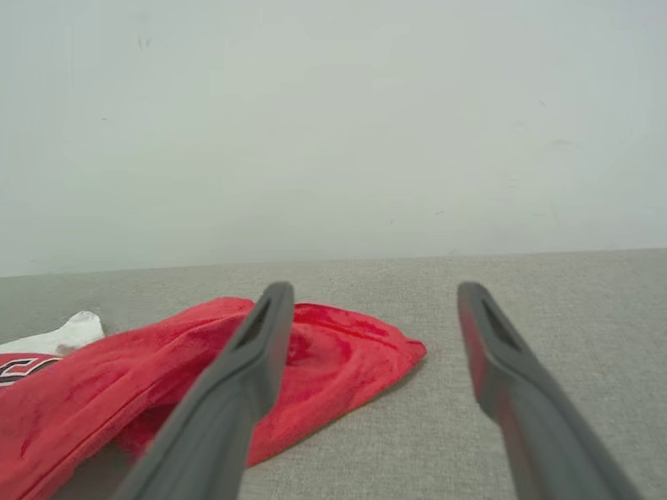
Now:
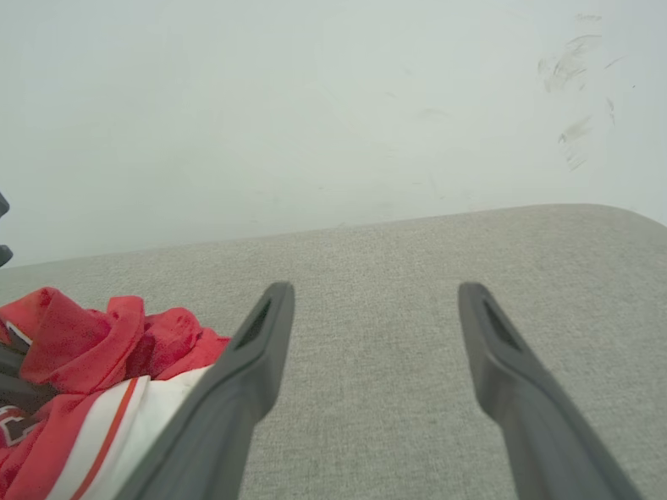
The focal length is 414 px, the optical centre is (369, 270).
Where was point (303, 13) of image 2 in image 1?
[443, 46]
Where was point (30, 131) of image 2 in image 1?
[184, 147]
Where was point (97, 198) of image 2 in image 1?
[233, 210]
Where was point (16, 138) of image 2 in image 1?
[172, 152]
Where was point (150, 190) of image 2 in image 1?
[279, 206]
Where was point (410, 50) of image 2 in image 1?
[548, 82]
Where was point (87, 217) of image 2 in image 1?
[221, 226]
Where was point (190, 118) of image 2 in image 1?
[324, 142]
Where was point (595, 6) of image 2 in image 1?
out of view
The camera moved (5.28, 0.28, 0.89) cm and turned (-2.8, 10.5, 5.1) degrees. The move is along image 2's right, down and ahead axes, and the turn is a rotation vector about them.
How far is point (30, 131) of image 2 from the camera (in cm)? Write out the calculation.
Match in image 1: (184, 147)
Lens distortion: too large to triangulate
Estimated depth ≈ 53.2 cm
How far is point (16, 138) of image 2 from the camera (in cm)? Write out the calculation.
Match in image 1: (172, 152)
Lens distortion: too large to triangulate
Estimated depth ≈ 53.5 cm
